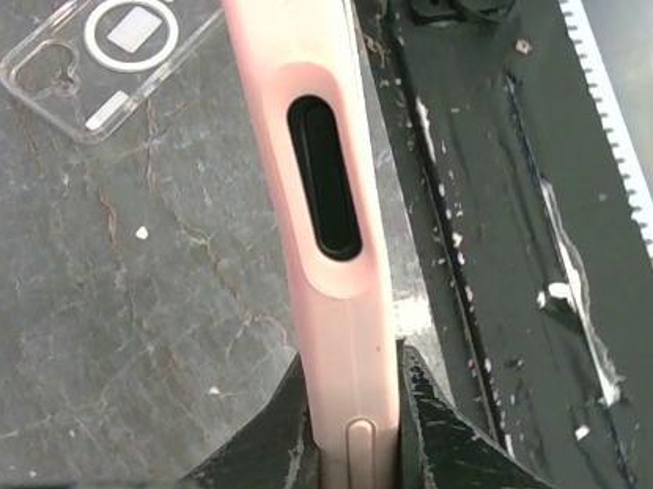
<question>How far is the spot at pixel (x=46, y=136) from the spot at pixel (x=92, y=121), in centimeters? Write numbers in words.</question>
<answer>Three centimetres.</answer>
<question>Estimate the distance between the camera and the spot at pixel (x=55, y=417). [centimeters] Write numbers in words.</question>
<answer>Thirty-five centimetres.</answer>
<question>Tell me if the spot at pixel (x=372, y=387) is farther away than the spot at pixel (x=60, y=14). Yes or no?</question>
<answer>No.</answer>
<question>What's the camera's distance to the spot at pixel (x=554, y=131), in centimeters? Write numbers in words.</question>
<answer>Forty-two centimetres.</answer>
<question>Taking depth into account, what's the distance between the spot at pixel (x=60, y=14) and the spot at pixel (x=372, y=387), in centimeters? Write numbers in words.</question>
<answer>Forty-two centimetres.</answer>
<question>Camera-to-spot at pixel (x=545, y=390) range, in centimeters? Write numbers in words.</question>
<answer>Thirty-six centimetres.</answer>
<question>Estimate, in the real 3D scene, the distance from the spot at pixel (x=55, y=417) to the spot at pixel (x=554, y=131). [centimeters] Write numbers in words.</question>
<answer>Thirty-three centimetres.</answer>
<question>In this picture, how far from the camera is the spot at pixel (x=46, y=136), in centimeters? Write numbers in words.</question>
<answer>Forty-one centimetres.</answer>
